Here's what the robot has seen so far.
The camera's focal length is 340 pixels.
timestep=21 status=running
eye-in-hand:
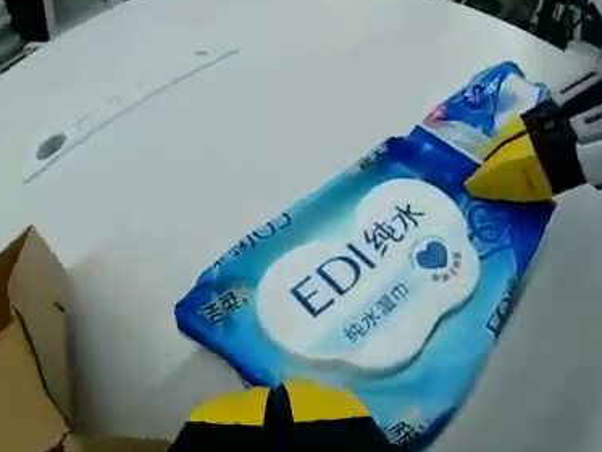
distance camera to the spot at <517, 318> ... 16.5 cm.
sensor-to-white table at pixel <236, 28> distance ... 42.0 cm.
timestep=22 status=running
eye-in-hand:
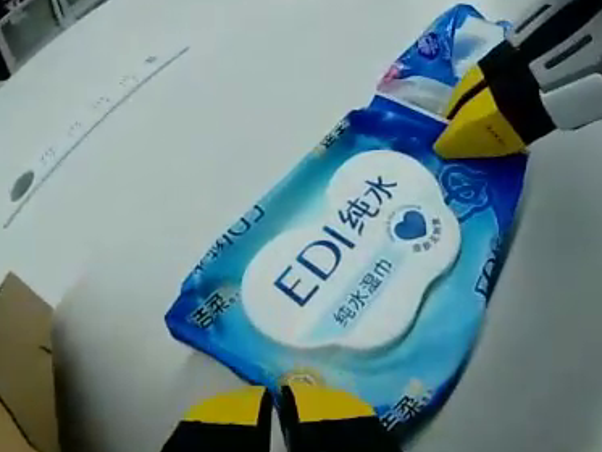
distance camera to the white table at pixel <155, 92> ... 30.4 cm.
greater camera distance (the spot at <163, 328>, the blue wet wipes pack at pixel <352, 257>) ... The spot at <163, 328>.
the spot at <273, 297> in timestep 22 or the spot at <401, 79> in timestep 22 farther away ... The spot at <401, 79> in timestep 22.
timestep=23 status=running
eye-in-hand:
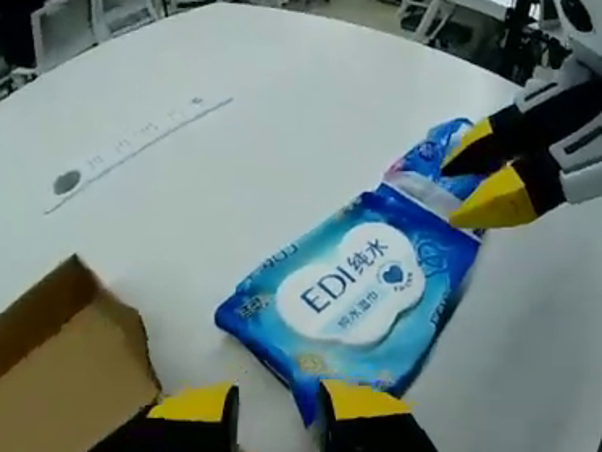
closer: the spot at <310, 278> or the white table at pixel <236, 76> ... The spot at <310, 278>.
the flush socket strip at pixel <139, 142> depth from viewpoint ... 38.6 cm.
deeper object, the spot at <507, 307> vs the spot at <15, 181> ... The spot at <15, 181>.
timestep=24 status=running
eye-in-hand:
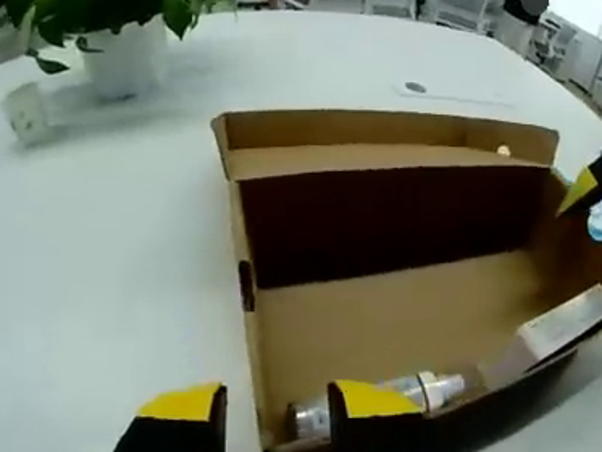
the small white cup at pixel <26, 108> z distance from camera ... 34.2 cm.
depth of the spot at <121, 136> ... 38.9 cm.
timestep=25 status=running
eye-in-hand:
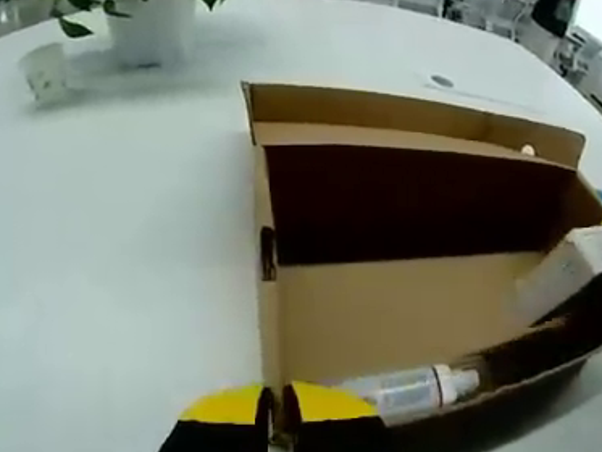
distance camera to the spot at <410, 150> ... 20.3 cm.
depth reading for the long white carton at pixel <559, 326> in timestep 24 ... 17.3 cm.
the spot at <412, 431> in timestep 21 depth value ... 11.3 cm.
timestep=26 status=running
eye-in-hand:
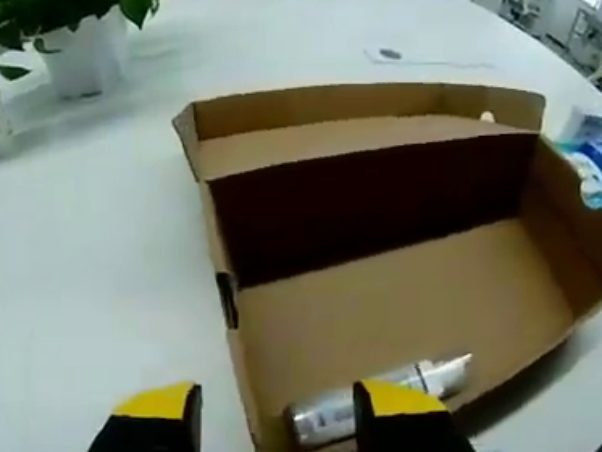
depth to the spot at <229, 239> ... 22.1 cm.
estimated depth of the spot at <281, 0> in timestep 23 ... 321.5 cm.
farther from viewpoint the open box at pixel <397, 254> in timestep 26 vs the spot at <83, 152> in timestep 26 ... The spot at <83, 152> in timestep 26.
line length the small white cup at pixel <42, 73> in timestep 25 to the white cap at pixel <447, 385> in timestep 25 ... 55.9 cm.
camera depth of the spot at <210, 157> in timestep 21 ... 25.3 cm.
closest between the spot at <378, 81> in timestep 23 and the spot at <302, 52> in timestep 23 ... The spot at <378, 81> in timestep 23.
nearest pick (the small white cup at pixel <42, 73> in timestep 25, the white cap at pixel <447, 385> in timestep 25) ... The white cap.
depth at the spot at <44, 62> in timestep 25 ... 33.1 cm.
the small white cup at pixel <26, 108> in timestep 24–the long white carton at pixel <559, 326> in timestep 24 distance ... 62.7 cm.
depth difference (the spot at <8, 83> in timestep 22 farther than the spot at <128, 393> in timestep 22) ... 37.6 cm.
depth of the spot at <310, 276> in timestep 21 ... 14.7 cm.
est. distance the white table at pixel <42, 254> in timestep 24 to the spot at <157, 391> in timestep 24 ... 18.5 cm.
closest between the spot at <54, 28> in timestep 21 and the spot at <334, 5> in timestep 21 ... The spot at <334, 5> in timestep 21.
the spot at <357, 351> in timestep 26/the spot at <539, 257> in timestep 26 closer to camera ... The spot at <357, 351> in timestep 26.
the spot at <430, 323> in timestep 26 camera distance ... 22.9 cm.
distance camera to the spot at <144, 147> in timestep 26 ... 33.8 cm.
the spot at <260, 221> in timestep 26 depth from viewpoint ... 21.9 cm.
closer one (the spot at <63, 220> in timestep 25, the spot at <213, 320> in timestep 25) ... The spot at <213, 320> in timestep 25.
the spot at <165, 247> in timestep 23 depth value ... 28.0 cm.
